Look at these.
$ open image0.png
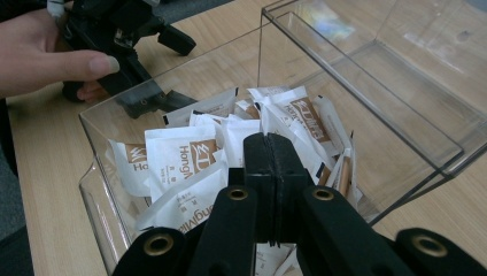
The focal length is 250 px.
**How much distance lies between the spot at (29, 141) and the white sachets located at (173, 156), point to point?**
About 199 mm.

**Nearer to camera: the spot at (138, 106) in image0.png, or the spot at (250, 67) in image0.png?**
Closer: the spot at (138, 106) in image0.png

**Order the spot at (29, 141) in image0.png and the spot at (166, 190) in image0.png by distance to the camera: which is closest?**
The spot at (166, 190) in image0.png, it seems.

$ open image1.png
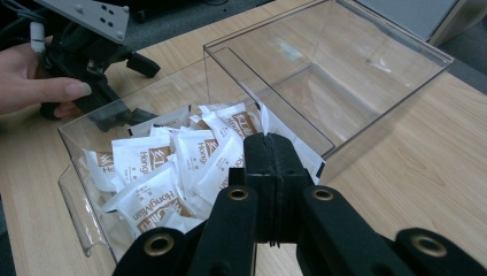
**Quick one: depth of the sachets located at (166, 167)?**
204 mm or so.

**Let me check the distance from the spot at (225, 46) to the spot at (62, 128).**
They're about 159 mm apart.

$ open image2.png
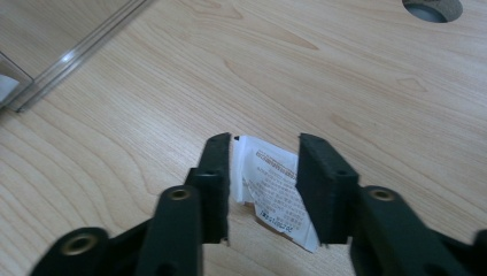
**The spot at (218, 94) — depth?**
I'd estimate 181 mm.

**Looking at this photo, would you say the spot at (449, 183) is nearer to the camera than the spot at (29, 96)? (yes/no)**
yes

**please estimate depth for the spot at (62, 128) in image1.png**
That's 195 mm.

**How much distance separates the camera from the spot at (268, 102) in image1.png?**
It's roughly 209 mm from the lens.

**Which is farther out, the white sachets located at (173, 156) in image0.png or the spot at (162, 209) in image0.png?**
The white sachets located at (173, 156) in image0.png is the more distant one.

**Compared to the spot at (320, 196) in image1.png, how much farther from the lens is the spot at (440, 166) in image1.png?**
About 227 mm.

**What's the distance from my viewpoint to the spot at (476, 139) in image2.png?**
The camera is 161 mm from the spot at (476, 139) in image2.png.

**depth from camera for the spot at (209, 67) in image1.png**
The depth is 248 mm.

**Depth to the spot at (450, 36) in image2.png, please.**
It's 201 mm away.

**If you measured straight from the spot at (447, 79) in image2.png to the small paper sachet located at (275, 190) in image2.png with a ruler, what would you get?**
approx 155 mm

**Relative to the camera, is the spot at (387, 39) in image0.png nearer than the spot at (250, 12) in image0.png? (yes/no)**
yes

